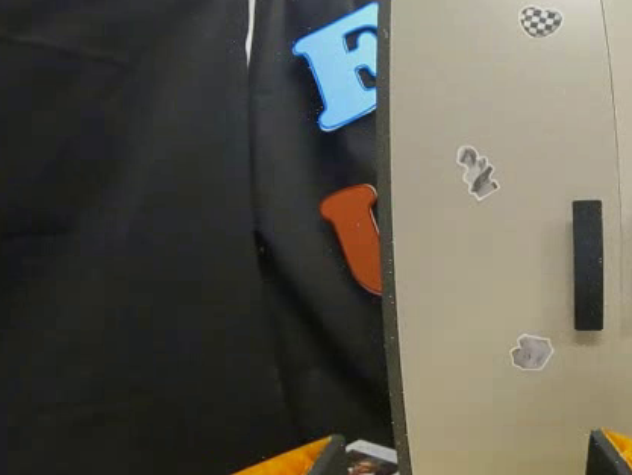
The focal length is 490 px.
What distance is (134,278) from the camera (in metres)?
0.906

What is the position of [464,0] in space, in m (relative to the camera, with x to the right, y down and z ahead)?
(0.145, -0.295, 0.454)

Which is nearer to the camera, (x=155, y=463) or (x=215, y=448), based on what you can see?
(x=155, y=463)

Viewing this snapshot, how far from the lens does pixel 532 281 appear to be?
0.447 meters

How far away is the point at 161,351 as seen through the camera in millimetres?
939

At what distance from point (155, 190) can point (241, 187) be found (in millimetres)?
249

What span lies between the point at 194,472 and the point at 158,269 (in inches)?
19.90

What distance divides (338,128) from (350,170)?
0.121 m

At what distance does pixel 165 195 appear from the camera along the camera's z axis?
3.169 ft

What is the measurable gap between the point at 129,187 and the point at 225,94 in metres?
0.359

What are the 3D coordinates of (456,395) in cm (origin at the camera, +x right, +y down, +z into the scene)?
(14.5, 19.9, 49.0)

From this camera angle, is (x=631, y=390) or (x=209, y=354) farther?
(x=209, y=354)

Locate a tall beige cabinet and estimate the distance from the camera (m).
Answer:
(596, 207), 0.407 m

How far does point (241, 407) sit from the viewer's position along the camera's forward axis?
1.078 meters

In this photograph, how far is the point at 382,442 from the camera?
3.725ft

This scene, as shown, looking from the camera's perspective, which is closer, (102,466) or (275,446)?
(102,466)

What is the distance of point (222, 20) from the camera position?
3.489ft

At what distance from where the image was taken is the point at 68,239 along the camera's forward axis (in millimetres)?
801
